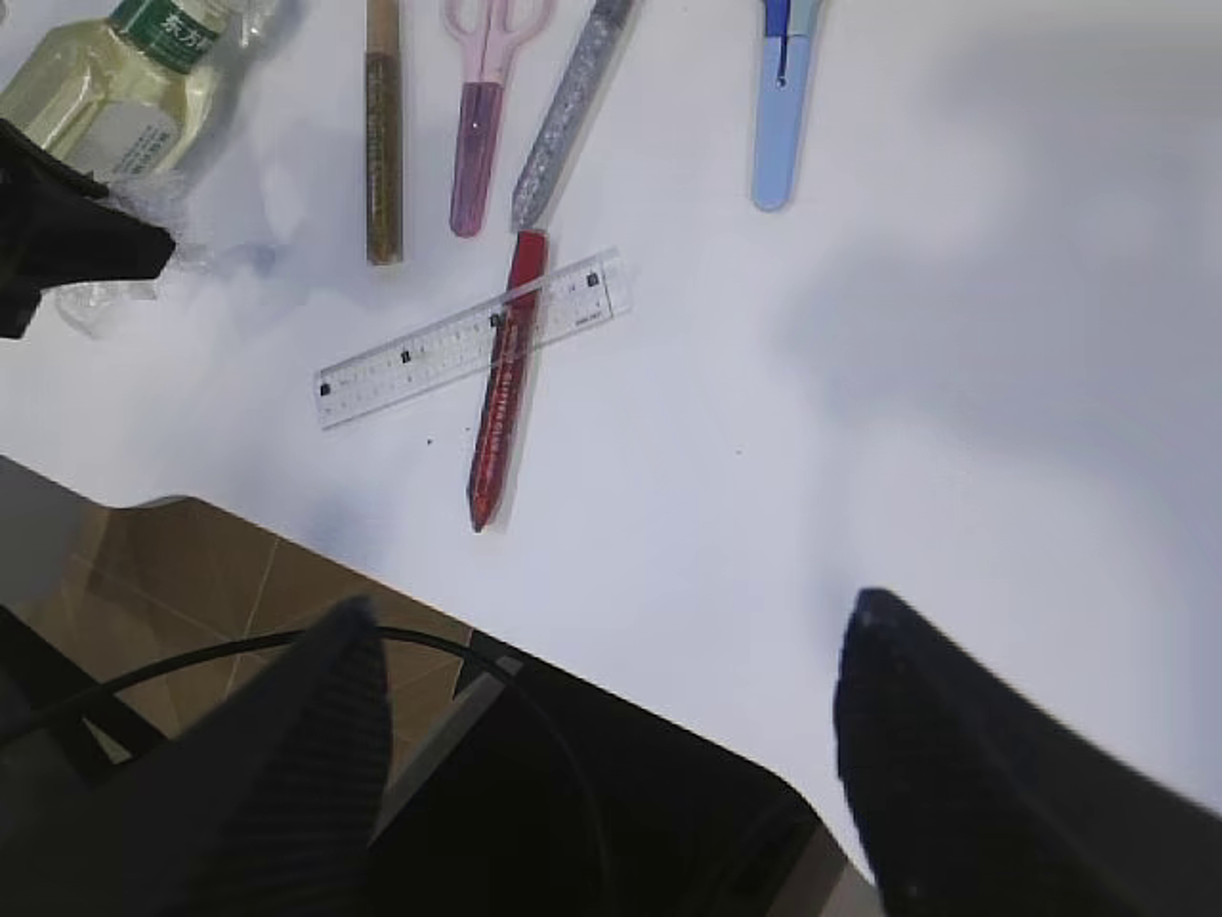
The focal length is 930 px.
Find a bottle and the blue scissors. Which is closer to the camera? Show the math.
Bottle: at (111, 94), depth ≈ 45.1 cm
Blue scissors: at (783, 65), depth ≈ 37.2 cm
Compare the depths: 37.2 < 45.1
Answer: blue scissors
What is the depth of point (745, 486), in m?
0.367
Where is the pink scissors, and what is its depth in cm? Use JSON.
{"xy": [489, 46], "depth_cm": 42.9}
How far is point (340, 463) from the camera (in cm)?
43.9
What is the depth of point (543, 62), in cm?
41.8
